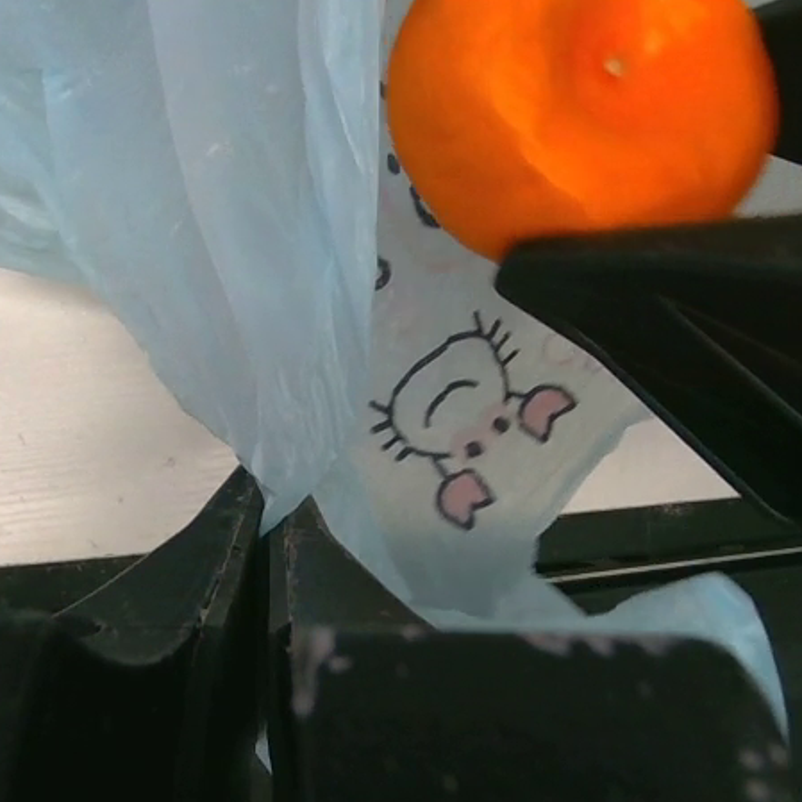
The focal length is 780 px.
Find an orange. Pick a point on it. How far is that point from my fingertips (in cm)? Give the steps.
Where the fingertips would meet: pixel (270, 485), depth ≈ 14.9 cm
Orange: pixel (583, 109), depth ≈ 14.5 cm
Forward = object depth − fingertip depth = 14.5 − 14.9 = -0.4 cm
Right of the fingertips ≈ 5.9 cm
Down from the fingertips ≈ -7.1 cm
Distance = √(forward² + right² + down²) = √((-0.4)² + 5.9² + (-7.1)²) = 9.2 cm
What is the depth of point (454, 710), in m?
0.030
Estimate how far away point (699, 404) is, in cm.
15.3
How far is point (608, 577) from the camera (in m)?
0.350
